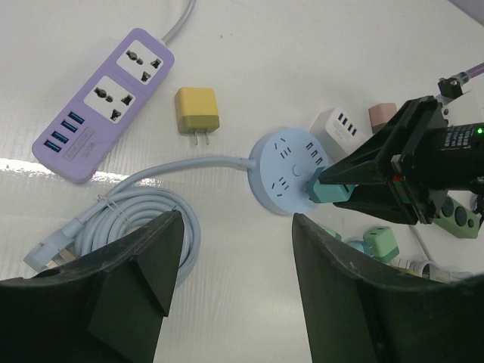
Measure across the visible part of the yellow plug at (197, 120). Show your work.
Real size ≈ 6.0 cm
Edge pixels: (197, 88), (197, 144)
Size in the image = 144 - 88 = 56 px
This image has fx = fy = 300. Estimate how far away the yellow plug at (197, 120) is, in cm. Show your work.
Distance from the camera = focal length · real size / size in the image = 300 · 6.0 / 56 = 32.1 cm
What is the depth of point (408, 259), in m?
0.492
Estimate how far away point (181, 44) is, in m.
0.336
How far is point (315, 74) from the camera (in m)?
0.429
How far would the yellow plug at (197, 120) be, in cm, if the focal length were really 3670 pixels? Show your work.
Distance from the camera = focal length · real size / size in the image = 3670 · 6.0 / 56 = 393.2 cm
